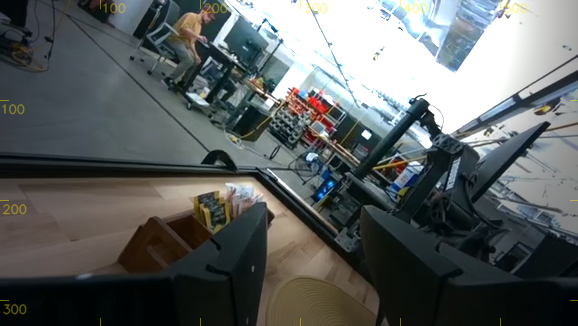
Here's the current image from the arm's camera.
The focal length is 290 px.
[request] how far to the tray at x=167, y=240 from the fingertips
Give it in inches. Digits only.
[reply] 9.9
